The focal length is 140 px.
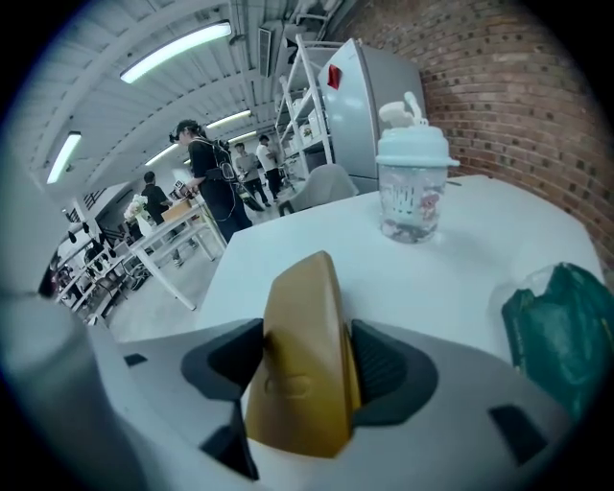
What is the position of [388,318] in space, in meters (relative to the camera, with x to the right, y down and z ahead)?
(0.075, 0.069, 0.117)

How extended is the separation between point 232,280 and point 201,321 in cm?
7.6

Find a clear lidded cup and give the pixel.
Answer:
(413, 187)

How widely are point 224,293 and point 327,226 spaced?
211 mm

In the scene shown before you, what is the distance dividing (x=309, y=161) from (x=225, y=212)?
137.8cm

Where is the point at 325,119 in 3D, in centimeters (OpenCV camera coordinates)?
(15.0, -105.6, 98.5)

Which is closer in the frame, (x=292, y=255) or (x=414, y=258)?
(x=414, y=258)

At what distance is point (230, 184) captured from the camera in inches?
46.41

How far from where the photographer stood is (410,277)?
14.5cm

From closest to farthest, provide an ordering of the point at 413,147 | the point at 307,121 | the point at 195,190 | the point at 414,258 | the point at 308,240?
1. the point at 413,147
2. the point at 414,258
3. the point at 308,240
4. the point at 195,190
5. the point at 307,121

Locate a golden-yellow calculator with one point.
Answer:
[297, 316]

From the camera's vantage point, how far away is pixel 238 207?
1.32 meters

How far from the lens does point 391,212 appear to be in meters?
0.18

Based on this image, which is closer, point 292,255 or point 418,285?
point 418,285

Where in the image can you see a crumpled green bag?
(561,321)

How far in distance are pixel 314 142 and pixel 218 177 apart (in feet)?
3.23

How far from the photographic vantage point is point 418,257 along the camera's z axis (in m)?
0.16

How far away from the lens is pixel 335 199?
1.01m

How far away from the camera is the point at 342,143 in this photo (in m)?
0.94

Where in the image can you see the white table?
(480, 259)

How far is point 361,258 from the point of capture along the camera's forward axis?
0.626ft
